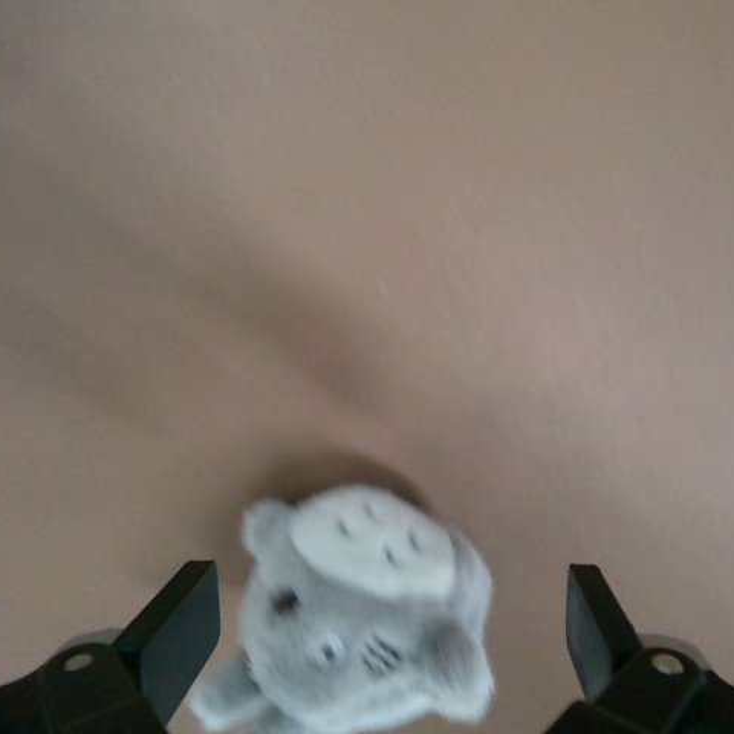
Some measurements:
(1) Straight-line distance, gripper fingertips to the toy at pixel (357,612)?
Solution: 3.6 centimeters
